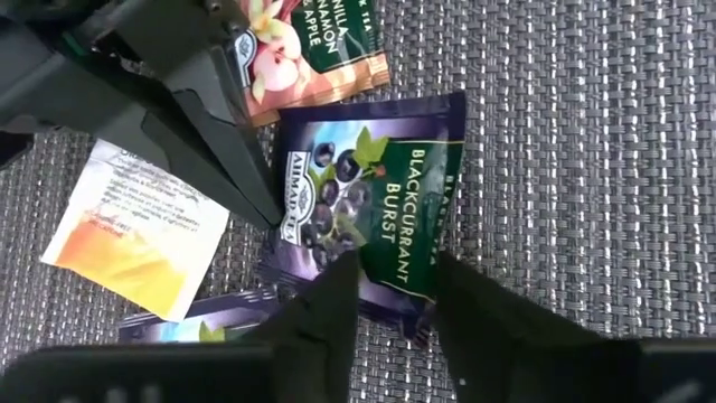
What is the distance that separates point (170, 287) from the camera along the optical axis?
0.494 feet

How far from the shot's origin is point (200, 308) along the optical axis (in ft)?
0.48

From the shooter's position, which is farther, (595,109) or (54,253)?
(54,253)

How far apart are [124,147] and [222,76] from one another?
4.3cm

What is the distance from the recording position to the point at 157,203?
156 mm

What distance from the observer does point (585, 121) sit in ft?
0.37

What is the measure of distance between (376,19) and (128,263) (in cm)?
14.7

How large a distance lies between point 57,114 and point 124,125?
0.060 ft

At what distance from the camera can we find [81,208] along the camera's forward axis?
0.551ft

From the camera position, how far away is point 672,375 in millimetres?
36

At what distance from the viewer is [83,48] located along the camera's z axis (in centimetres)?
11.4

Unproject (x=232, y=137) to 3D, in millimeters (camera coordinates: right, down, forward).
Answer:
(-51, -25, 138)

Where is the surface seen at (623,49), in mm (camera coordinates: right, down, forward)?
(82, -48, 114)

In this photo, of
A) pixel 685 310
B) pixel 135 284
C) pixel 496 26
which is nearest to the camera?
pixel 685 310

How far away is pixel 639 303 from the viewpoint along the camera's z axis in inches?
4.02

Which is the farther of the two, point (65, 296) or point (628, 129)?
point (65, 296)

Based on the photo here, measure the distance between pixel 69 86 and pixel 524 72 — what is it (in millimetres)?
147
